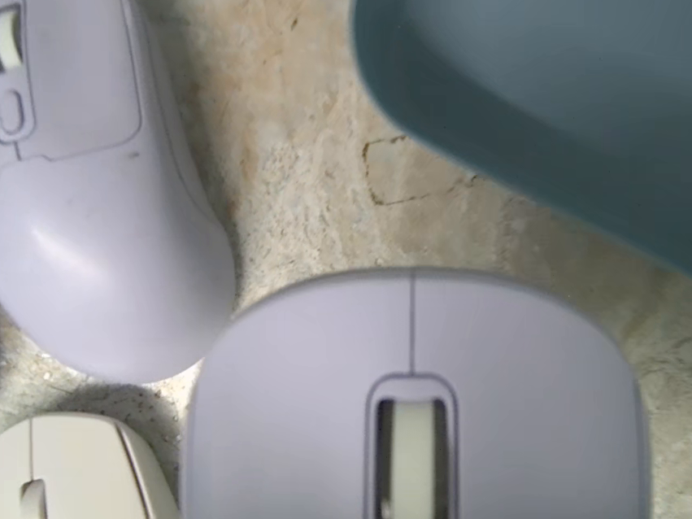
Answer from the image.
Please identify which of the spot at pixel column 299, row 166 and the spot at pixel column 122, row 169 is nearest the camera.
[a] the spot at pixel column 122, row 169 [b] the spot at pixel column 299, row 166
Answer: a
Report the depth value at the spot at pixel column 162, row 434.
[a] 18.4cm [b] 8.7cm [c] 38.6cm
Answer: a
At what distance from the camera does the spot at pixel column 276, row 228 appear?
[a] 11.7cm [b] 25.8cm [c] 17.4cm
Answer: c
How far apart are the spot at pixel column 242, row 55 and the spot at pixel column 8, row 381 in real space, point to point?
[a] 3.2cm [b] 6.2cm [c] 12.0cm [d] 1.7cm
Answer: c
distance camera the spot at pixel column 8, row 381
[a] 11.7cm [b] 18.5cm [c] 7.4cm
Answer: b
How far would I have to move to get from the spot at pixel column 162, row 434 to the spot at pixel column 299, row 166 in a straight line?
[a] 4.7cm [b] 9.1cm
Answer: b
